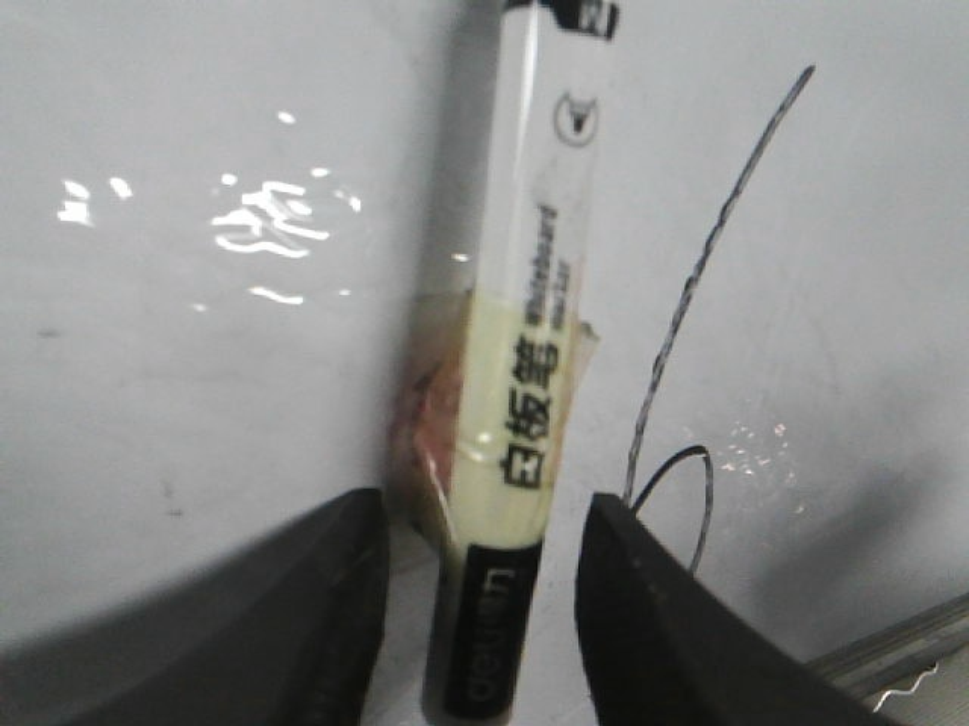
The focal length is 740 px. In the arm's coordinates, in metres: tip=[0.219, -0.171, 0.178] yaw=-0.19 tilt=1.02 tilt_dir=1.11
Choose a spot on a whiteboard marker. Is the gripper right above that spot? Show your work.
Whiteboard marker: pixel (524, 394)
Spot straight below the gripper: (482, 545)
Error right in the image ≈ -0.006 m, ignoring height (the point only appears right of the landing spot because of the viewpoint)
Error up in the image ≈ 0.012 m
Image right, in the arm's axes = (cos(yaw), sin(yaw)) = (cos(-0.19), sin(-0.19)) = (0.982, -0.189)
Image up, in the arm's axes = (-sin(yaw), cos(yaw)) = (0.189, 0.982)
Move = error right × image right + error up × image up = -0.006 × (0.982, -0.189) + 0.012 × (0.189, 0.982) = (-0.004, 0.013) m
New position = tip + move = (0.219, -0.171) + (-0.004, 0.013) = (0.215, -0.158) m
Length of the move = √((-0.004)² + 0.013²) = 0.014 m
Lined up (within 0.02 m)? 0.014 < 0.02, so yes
